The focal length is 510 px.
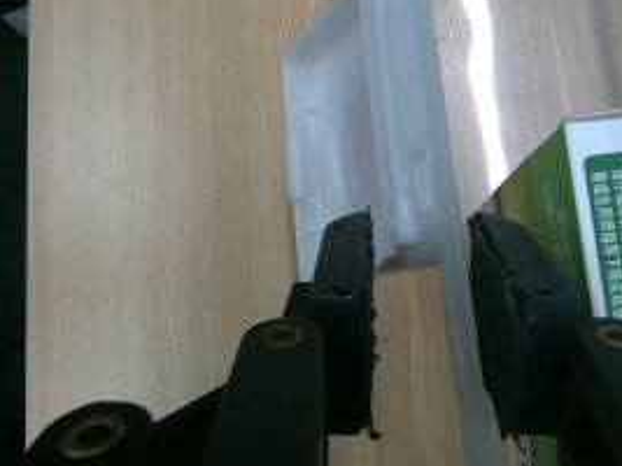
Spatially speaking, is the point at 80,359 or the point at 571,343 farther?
the point at 80,359

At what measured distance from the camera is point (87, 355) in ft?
0.649

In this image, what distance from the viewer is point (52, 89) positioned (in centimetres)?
21.6

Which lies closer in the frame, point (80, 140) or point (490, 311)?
point (490, 311)

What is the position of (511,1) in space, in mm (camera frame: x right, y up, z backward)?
(80, 93, -191)

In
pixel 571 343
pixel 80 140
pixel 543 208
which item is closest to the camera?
pixel 571 343

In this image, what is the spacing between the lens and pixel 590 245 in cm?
8.7

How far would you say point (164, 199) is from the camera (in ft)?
0.662

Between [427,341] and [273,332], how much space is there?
11.9cm

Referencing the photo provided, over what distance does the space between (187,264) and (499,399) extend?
14.1cm

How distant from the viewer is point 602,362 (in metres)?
0.059

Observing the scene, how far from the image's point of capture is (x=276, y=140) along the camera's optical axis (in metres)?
0.198

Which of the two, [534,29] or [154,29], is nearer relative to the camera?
[534,29]

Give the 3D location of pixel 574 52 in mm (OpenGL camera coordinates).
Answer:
(103, 71, -184)

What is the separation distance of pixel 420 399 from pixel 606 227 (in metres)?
0.108

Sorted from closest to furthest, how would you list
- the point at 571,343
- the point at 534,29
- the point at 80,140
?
the point at 571,343 < the point at 534,29 < the point at 80,140

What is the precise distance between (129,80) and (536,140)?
0.162 meters

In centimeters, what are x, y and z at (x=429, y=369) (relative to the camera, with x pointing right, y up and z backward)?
(4.2, -4.8, -17.6)

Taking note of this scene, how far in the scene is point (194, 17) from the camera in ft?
0.692

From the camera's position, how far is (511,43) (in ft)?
0.619

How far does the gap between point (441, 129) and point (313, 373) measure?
42 millimetres

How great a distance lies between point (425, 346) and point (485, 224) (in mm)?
97

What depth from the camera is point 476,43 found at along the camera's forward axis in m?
0.191
